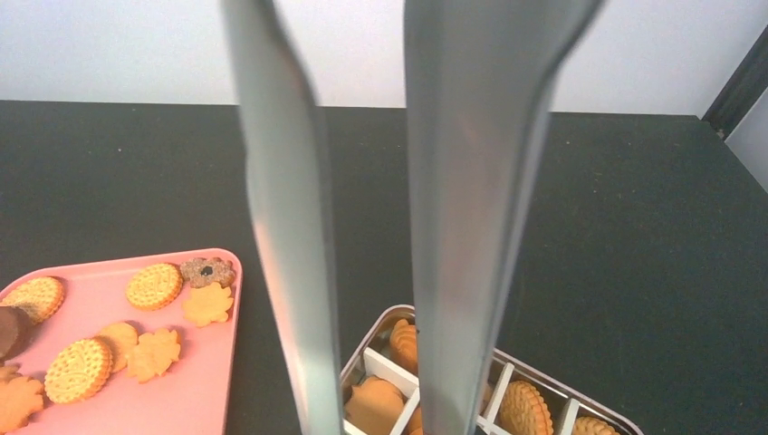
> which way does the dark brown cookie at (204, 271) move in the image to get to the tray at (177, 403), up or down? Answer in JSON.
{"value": "down"}
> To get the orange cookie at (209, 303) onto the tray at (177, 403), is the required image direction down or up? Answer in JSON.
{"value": "down"}
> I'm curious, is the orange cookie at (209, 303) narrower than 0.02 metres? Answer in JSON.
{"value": false}
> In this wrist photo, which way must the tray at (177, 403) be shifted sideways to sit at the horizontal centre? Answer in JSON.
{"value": "right"}
